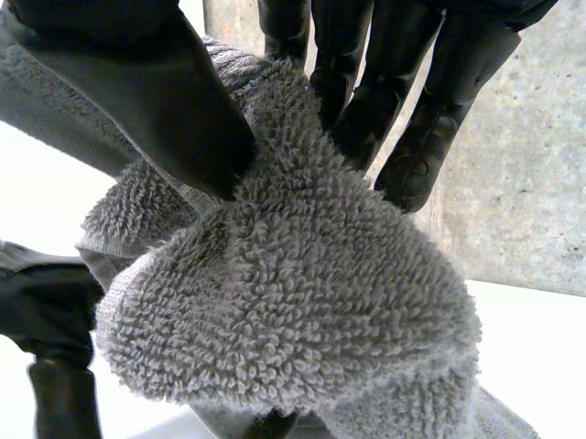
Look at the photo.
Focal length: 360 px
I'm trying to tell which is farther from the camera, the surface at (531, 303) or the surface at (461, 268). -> surface at (461, 268)
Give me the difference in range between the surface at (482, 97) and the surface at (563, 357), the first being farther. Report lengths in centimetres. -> 19.4
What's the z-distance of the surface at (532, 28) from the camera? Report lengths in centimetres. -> 55.0
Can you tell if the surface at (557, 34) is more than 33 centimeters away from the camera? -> Yes
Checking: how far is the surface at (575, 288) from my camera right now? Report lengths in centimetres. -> 57.7
